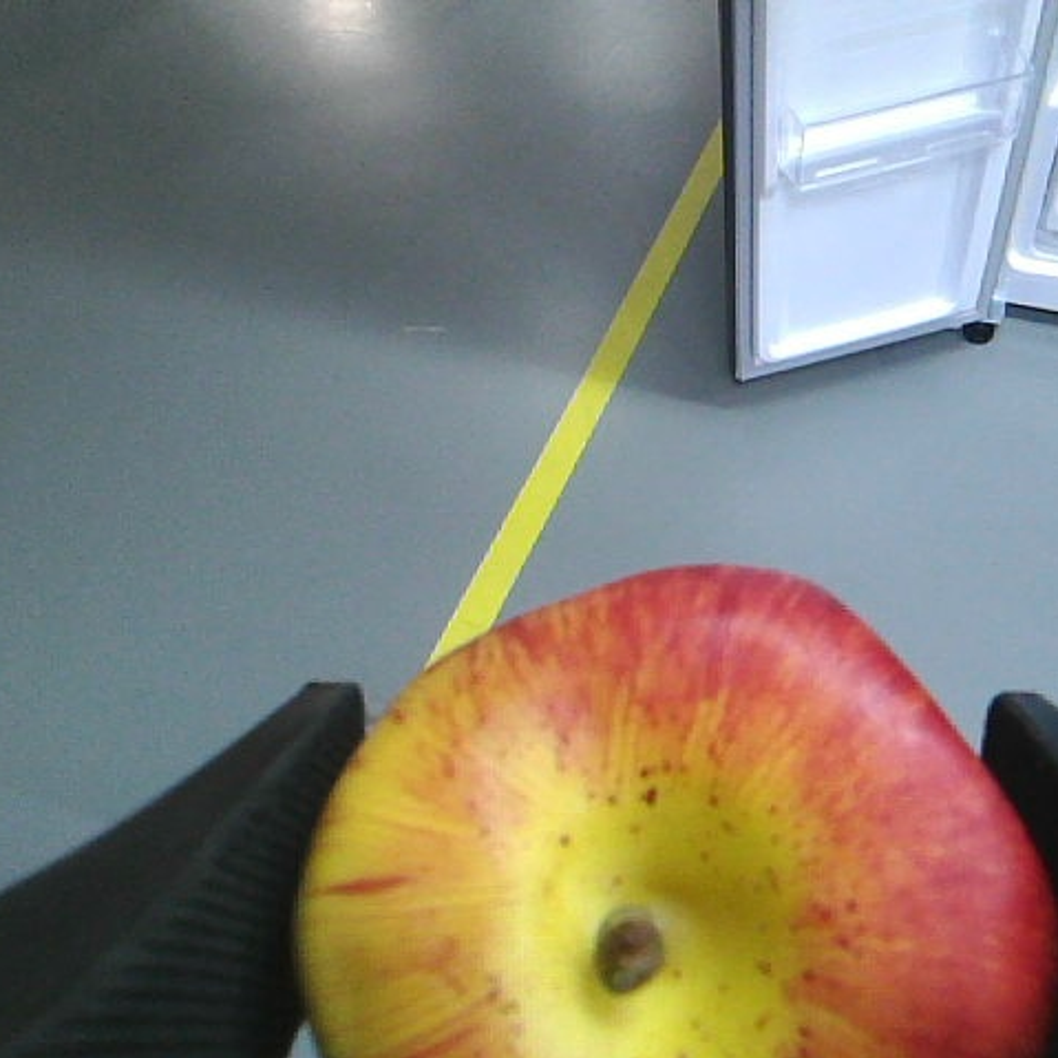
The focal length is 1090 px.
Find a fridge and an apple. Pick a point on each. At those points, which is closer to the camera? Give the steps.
Fridge: at (944, 164), depth ≈ 133.5 cm
Apple: at (670, 822), depth ≈ 10.0 cm
Compare the depths: 10.0 < 133.5
Closer to the camera: apple
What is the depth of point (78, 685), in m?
1.352
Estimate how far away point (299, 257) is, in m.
1.843
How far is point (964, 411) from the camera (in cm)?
153.6
